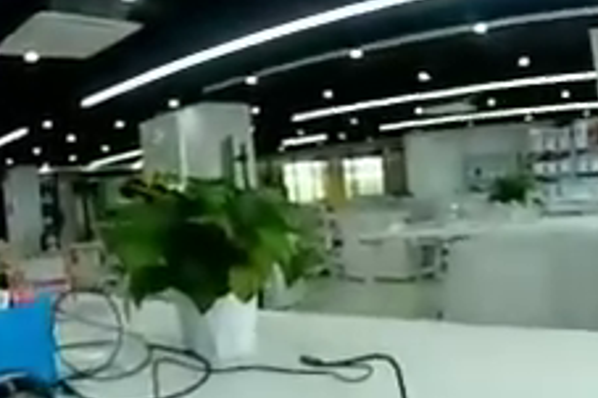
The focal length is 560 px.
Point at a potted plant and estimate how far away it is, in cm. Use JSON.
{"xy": [201, 243], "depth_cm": 87.9}
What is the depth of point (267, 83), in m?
5.323
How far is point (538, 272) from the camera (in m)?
1.014
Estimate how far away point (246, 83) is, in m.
5.294
